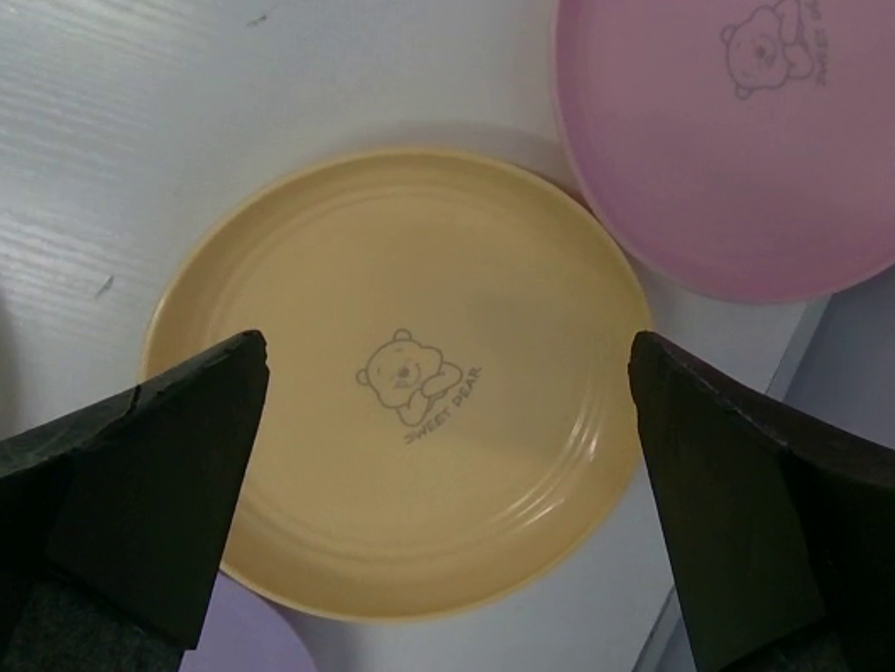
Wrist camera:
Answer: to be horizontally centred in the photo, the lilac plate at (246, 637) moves right.
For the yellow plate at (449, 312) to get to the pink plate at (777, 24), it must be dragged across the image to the right.
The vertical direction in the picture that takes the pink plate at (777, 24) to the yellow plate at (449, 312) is down.
